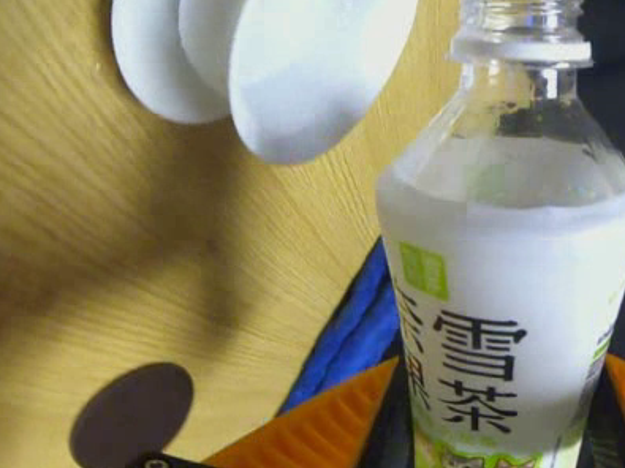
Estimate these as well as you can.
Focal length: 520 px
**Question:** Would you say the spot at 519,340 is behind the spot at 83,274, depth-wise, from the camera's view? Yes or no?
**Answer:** no

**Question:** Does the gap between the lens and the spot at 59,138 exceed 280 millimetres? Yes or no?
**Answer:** no

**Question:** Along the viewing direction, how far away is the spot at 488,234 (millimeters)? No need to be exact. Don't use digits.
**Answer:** seventy-three millimetres

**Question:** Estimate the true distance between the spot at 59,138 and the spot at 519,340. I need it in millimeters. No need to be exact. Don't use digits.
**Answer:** one hundred twenty-two millimetres

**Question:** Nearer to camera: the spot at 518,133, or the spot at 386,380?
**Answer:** the spot at 518,133

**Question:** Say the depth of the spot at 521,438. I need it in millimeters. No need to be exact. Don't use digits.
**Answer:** ninety-seven millimetres

